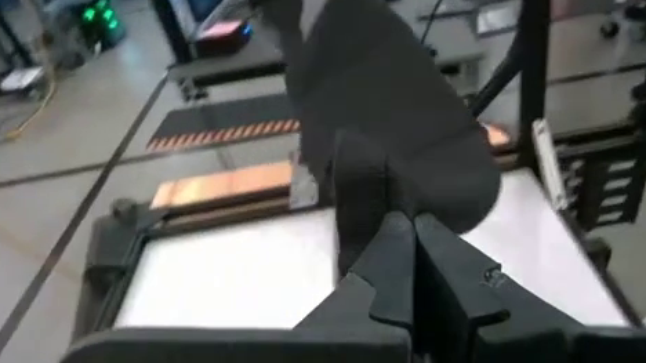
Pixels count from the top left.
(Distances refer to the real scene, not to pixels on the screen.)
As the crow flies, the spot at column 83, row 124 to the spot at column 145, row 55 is 1.33 meters.
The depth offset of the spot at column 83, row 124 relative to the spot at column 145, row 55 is -1.05 meters.
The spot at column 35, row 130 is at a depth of 3.64 meters.
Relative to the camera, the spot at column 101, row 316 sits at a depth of 0.76 meters.
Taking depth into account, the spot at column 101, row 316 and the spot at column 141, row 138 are 2.62 meters apart.
